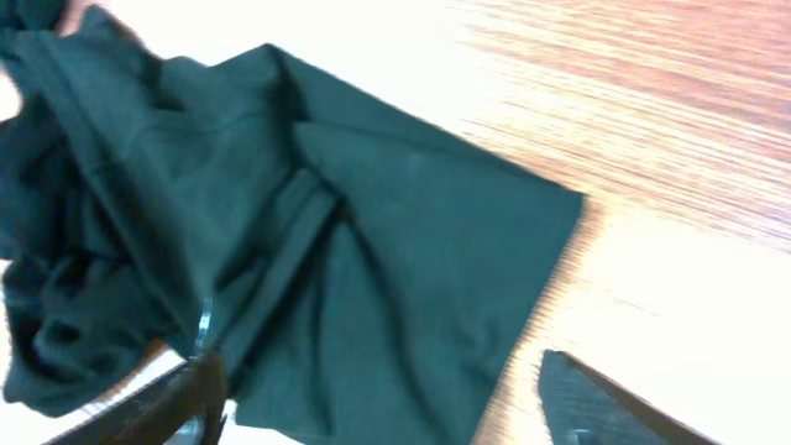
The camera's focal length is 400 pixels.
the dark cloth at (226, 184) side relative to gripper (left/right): left
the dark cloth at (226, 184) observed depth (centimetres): 23
